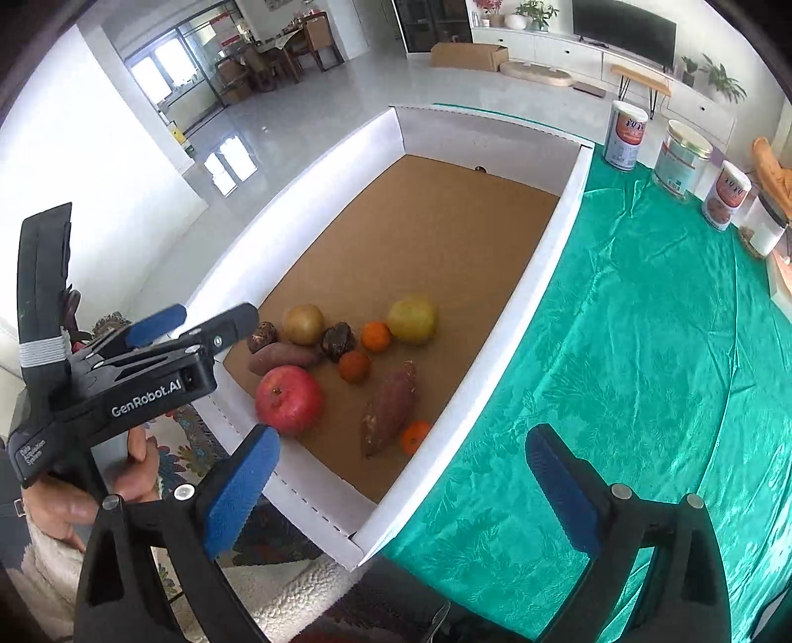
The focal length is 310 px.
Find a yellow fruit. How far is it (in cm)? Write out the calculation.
Pixel: (411, 318)
Edge pixels: (387, 313), (437, 325)
Size in pixels = sqrt((437 - 387)^2 + (325 - 313)^2) = 51 px
Actual size ≈ 4.8 cm
Distance from the camera = focal length * actual size / size in pixels = 310 * 4.8 / 51 = 29.2 cm
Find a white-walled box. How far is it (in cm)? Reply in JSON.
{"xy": [539, 277], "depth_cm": 19.9}
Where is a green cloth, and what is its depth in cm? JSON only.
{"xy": [643, 347], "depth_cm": 24.6}
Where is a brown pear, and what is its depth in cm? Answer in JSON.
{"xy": [303, 323], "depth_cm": 29.5}
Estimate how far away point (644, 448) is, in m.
0.208
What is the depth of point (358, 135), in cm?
34.0
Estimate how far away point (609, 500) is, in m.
0.060
